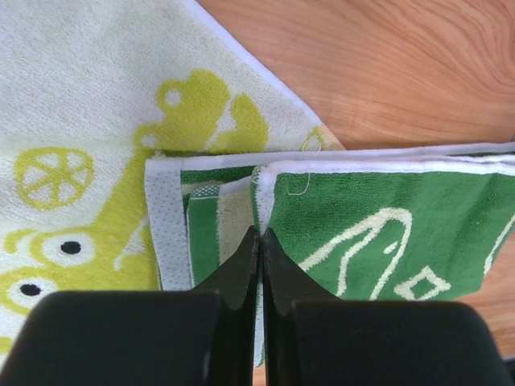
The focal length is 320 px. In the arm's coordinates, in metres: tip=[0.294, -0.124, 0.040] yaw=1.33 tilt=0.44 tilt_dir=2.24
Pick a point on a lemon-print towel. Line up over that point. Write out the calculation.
Lemon-print towel: pixel (113, 82)
Spot straight below the gripper: (252, 221)
Error right in the picture ≈ -0.054 m
Error up in the picture ≈ 0.068 m
Picture right, in the arm's axes = (cos(yaw), sin(yaw)) = (cos(1.33), sin(1.33)) = (0.238, 0.971)
Picture up, in the arm's axes = (-sin(yaw), cos(yaw)) = (-0.971, 0.238)
Move = error right × picture right + error up × picture up = -0.054 × (0.238, 0.971) + 0.068 × (-0.971, 0.238) = (-0.079, -0.036) m
New position = tip + move = (0.294, -0.124) + (-0.079, -0.036) = (0.215, -0.160) m
Distance to move = √((-0.079)² + (-0.036)²) = 0.087 m
Lined up already (within 0.02 m)? 0.087 ≥ 0.02, so no
